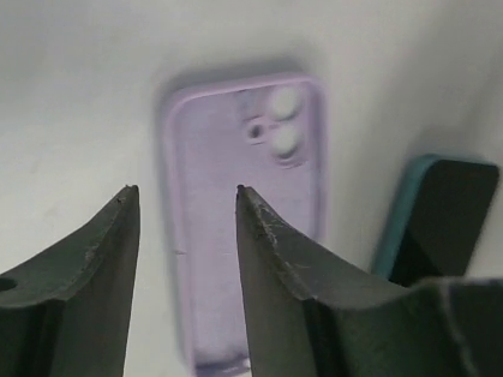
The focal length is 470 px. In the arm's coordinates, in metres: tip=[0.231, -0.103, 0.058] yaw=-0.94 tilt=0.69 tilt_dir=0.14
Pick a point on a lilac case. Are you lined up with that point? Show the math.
Lilac case: at (221, 129)
Where the gripper would land, going straight down: (143, 150)
Gap right in the image ≈ 0.035 m
Gap up in the image ≈ 0.005 m
Image right, in the arm's axes = (cos(yaw), sin(yaw)) = (cos(-0.94), sin(-0.94)) = (0.590, -0.808)
Image up, in the arm's axes = (-sin(yaw), cos(yaw)) = (0.808, 0.590)
Move = gap right * image right + gap up * image up = 0.035 * (0.590, -0.808) + 0.005 * (0.808, 0.590) = (0.025, -0.025) m
Target = tip + move = (0.231, -0.103) + (0.025, -0.025) = (0.256, -0.128) m
Distance to move = sqrt(0.025^2 + (-0.025)^2) = 0.035 m
Lined up (within 0.02 m)? 0.035 >= 0.02, so no
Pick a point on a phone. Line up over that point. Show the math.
Phone: at (443, 201)
Where the gripper would land, going straight down: (143, 150)
Gap right in the image ≈ 0.166 m
Gap up in the image ≈ -0.048 m
Image right, in the arm's axes = (cos(yaw), sin(yaw)) = (cos(-0.94), sin(-0.94)) = (0.590, -0.808)
Image up, in the arm's axes = (-sin(yaw), cos(yaw)) = (0.808, 0.590)
Move = gap right * image right + gap up * image up = 0.166 * (0.590, -0.808) + (-0.048) * (0.808, 0.590) = (0.059, -0.162) m
Target = tip + move = (0.231, -0.103) + (0.059, -0.162) = (0.290, -0.265) m
Distance to move = sqrt(0.059^2 + (-0.162)^2) = 0.172 m
Already lined up (within 0.02 m)? 0.172 >= 0.02, so no
